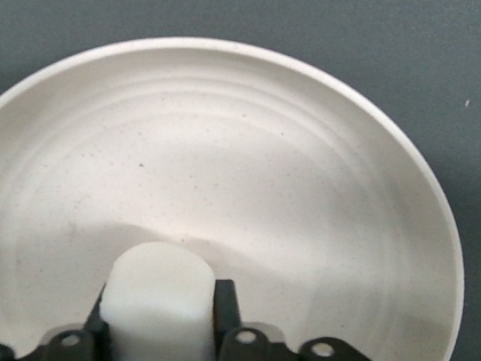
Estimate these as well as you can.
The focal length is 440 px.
[request] What's the range from the camera to the plate at pixel (226, 151)?
[reply] 16.5 cm
[request] Does the plate at pixel (226, 151) lie left or right of the jaws?
[reply] right
